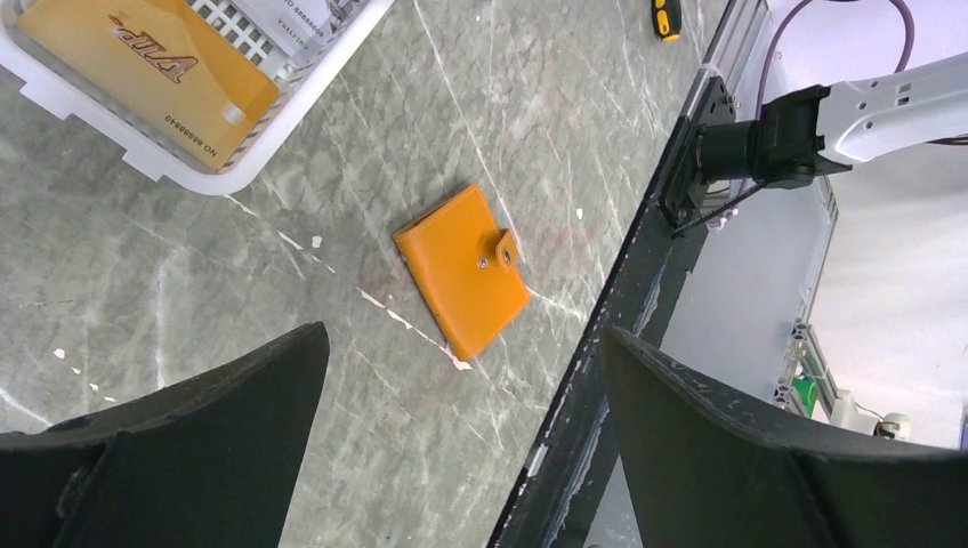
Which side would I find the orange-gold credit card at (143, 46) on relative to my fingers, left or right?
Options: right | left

left

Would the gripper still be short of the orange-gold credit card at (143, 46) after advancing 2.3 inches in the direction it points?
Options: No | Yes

Yes

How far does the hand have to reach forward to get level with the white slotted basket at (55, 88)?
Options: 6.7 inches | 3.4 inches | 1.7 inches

3.4 inches

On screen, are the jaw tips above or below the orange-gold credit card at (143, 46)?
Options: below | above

below

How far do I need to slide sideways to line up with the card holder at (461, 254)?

Left by 0.4 inches.

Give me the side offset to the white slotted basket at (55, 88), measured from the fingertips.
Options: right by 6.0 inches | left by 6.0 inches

left by 6.0 inches

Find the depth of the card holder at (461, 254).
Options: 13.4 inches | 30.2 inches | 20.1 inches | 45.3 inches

13.4 inches

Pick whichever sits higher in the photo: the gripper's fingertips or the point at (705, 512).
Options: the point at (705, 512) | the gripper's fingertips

the gripper's fingertips

